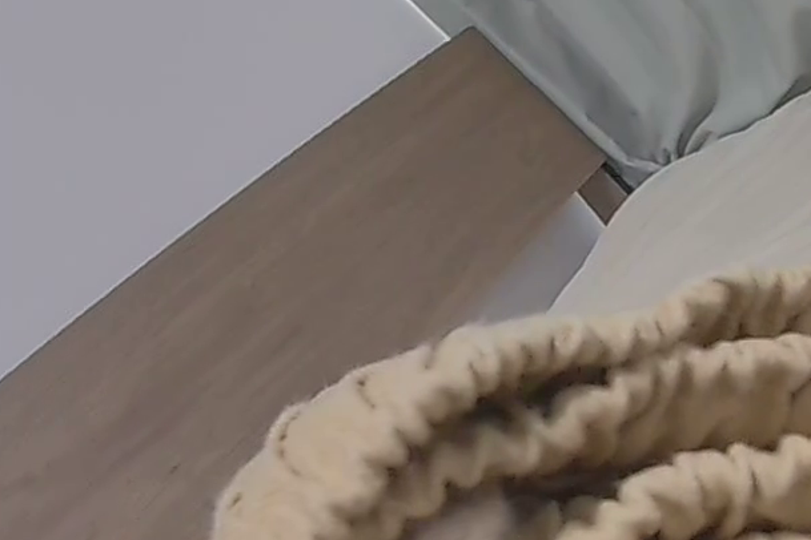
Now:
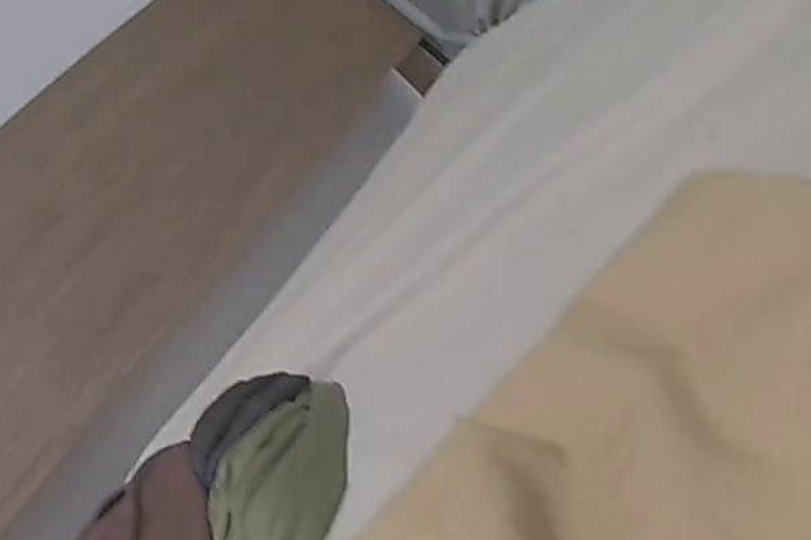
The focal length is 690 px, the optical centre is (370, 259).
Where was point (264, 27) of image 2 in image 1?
[459, 140]
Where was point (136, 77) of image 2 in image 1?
[338, 181]
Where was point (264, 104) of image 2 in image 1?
[456, 217]
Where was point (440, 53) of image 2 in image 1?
[623, 180]
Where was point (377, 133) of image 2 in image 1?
[560, 255]
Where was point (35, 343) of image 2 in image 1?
[225, 430]
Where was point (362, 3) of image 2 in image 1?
[550, 122]
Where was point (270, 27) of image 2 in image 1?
[465, 141]
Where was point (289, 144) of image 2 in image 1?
[477, 258]
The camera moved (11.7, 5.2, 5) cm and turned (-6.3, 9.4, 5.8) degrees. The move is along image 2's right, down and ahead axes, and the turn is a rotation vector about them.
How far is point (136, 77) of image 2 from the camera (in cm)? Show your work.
Match in image 1: (338, 181)
Lens distortion: too large to triangulate
Depth by eye ~ 105.9 cm
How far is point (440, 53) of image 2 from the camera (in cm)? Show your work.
Match in image 1: (623, 180)
Lens distortion: too large to triangulate
Depth by eye ~ 132.8 cm
